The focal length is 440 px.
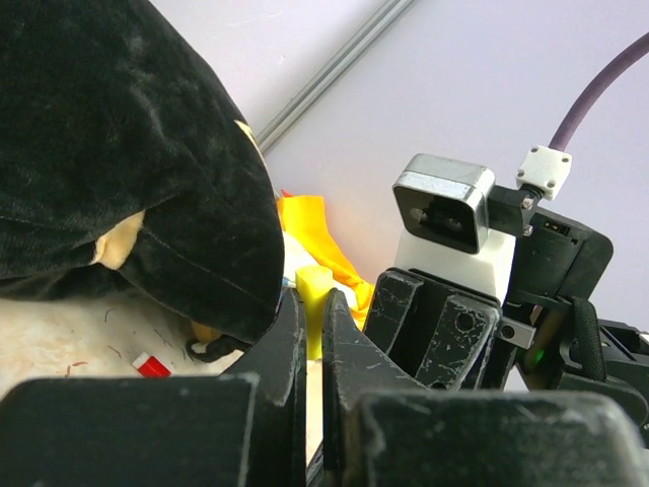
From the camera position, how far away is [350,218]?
2.706ft

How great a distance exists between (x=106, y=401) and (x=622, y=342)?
0.341 meters

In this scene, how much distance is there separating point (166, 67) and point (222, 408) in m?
0.333

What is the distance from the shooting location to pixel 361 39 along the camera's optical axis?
0.822 metres

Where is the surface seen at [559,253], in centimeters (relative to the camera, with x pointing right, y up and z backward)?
(13.6, -0.6, -25.6)

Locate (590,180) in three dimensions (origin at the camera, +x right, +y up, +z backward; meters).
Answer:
(0.394, 0.094, -0.652)

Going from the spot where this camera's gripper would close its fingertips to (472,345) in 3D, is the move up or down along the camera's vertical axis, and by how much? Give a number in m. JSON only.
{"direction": "down", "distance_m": 0.025}

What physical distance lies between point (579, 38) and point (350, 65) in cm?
38.6

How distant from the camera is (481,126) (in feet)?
2.415

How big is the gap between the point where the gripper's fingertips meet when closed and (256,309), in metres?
0.244

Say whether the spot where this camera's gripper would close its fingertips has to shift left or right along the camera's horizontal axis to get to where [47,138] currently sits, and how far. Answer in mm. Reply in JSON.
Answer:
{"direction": "left", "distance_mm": 147}

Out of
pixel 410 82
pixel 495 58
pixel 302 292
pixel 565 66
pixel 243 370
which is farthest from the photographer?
pixel 410 82

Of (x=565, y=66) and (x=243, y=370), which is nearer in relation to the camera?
(x=243, y=370)

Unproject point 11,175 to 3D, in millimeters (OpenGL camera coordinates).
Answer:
(-164, 36, -225)

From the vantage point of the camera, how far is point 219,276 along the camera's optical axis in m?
0.352

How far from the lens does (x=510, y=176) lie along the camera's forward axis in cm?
70.9

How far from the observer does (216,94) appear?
36.8 cm

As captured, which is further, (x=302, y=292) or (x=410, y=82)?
(x=410, y=82)

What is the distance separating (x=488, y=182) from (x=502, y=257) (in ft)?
0.130

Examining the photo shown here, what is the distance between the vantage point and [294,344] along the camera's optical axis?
95mm

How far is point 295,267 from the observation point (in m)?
0.571

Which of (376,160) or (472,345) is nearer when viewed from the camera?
(472,345)

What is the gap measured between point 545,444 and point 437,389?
0.577 feet

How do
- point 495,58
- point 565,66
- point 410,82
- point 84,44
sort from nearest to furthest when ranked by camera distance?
point 84,44 → point 565,66 → point 495,58 → point 410,82

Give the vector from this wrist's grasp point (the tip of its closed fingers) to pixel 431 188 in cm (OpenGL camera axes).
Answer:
(5.0, 4.4, -4.7)

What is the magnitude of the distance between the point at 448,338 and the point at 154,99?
0.792 feet

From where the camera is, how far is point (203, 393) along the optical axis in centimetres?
3.3
